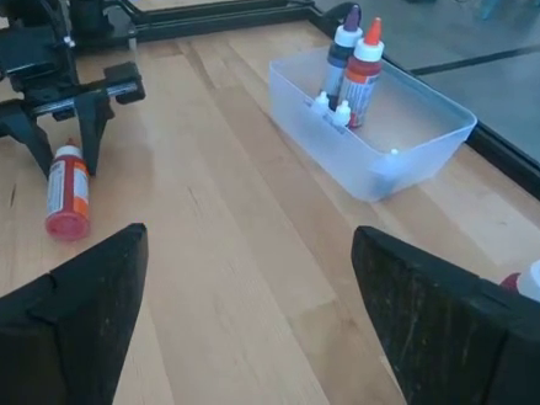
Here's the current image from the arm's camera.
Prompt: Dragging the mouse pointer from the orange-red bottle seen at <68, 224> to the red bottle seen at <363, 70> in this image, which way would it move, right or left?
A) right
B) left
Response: A

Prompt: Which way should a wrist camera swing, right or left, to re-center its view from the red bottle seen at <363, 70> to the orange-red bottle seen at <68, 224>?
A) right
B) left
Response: B

